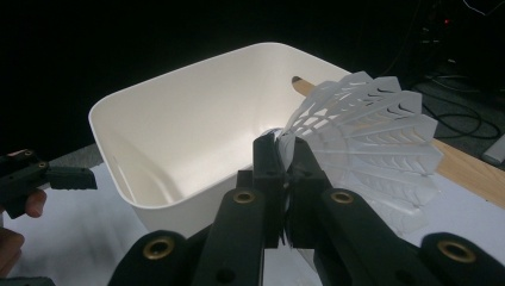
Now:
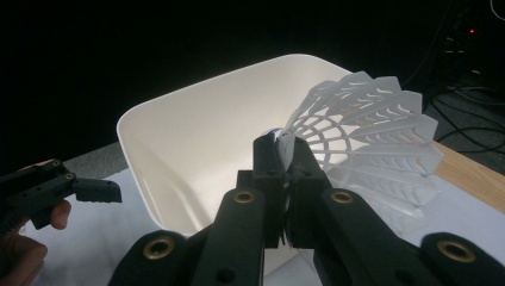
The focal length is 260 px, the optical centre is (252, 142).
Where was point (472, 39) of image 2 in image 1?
[446, 29]
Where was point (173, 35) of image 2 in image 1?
[153, 30]
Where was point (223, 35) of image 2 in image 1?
[204, 29]
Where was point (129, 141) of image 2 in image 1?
[102, 129]
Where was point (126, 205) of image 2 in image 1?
[104, 193]
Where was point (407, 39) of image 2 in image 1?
[385, 30]
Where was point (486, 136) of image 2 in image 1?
[461, 122]
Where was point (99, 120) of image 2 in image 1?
[81, 119]
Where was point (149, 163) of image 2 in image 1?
[125, 152]
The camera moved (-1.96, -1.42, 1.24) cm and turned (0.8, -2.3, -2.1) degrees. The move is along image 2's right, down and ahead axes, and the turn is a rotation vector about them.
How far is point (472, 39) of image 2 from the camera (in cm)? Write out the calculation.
Match in image 1: (446, 29)
Lens distortion: small
Corrected for the turn = (446, 29) rotated by (-0.8, 2.3, 2.1) degrees = (466, 37)
Parallax in x = 466 - 472 = -6 px, too small to triangulate
Estimated depth ≈ 143.8 cm
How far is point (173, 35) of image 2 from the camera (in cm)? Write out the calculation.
Match in image 1: (153, 30)
Lens distortion: small
Corrected for the turn = (153, 30) rotated by (-0.8, 2.3, 2.1) degrees = (169, 33)
Parallax in x = 169 - 173 = -4 px, too small to triangulate
Estimated depth ≈ 112.4 cm
